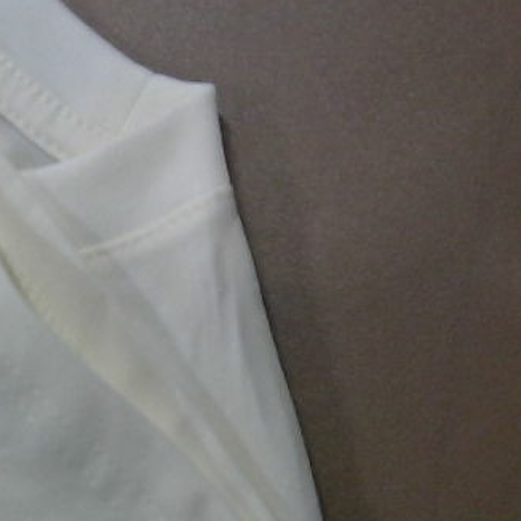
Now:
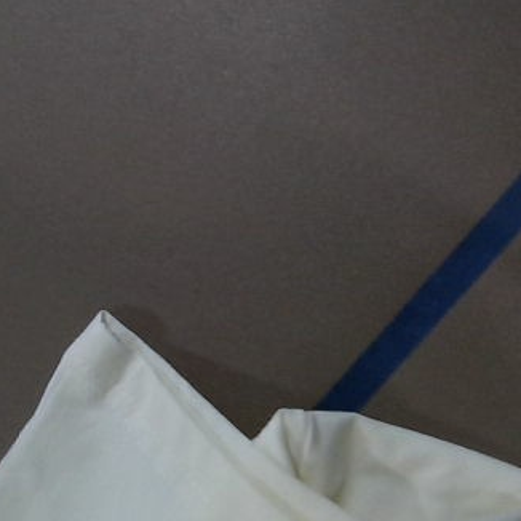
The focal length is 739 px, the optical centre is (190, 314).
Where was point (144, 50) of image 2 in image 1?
out of view
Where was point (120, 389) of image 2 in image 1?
out of view
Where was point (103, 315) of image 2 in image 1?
out of view
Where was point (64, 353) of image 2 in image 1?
out of view
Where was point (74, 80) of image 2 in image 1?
out of view
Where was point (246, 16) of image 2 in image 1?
out of view
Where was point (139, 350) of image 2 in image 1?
out of view
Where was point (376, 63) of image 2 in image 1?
out of view
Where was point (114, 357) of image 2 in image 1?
out of view
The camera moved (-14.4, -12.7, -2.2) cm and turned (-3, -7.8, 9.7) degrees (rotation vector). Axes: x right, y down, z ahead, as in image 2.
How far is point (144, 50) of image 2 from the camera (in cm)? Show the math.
Match in image 1: out of view, so can't triangulate
Depth ≈ 22.9 cm
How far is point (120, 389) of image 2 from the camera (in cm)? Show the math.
Match in image 1: out of view, so can't triangulate
Depth ≈ 22.5 cm
